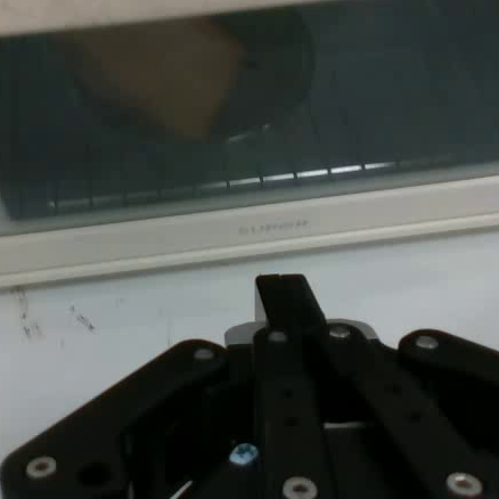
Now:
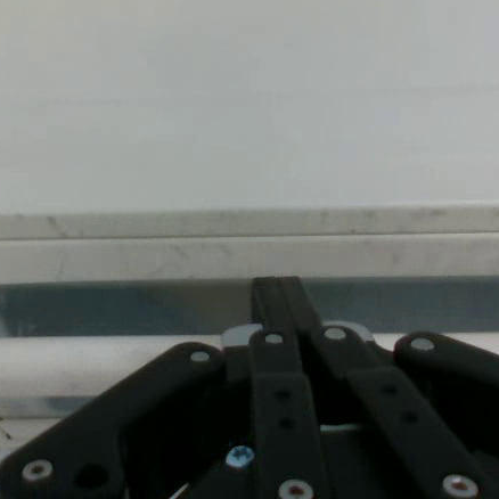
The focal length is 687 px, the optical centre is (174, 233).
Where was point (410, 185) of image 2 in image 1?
out of view
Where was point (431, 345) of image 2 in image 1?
on the gripper
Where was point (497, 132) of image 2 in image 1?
out of view
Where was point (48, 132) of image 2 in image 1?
out of view
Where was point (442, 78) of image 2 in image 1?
out of view
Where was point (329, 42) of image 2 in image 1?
out of view
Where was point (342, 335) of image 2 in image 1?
on the gripper
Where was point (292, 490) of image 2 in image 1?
on the gripper
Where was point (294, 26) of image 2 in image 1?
out of view
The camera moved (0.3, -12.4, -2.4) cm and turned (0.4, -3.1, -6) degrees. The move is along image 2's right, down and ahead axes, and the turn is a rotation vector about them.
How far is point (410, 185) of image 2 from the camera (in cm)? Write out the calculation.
In image 1: out of view, so can't triangulate
Depth by eye ≈ 24.7 cm
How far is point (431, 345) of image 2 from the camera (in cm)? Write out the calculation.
In image 1: it moves with the camera, so can't triangulate
Depth by eye ≈ 14.5 cm
